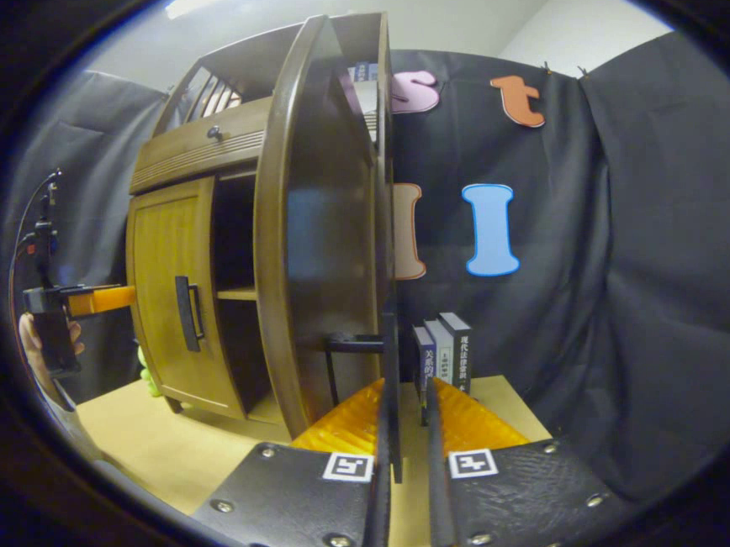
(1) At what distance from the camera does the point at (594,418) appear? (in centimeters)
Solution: 57.3 cm
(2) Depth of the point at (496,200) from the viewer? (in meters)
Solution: 0.709 m
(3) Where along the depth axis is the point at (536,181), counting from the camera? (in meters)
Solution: 0.681 m
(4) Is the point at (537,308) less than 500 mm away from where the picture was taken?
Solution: no
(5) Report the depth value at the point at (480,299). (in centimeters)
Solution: 73.5 cm
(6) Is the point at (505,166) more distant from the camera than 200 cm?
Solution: no
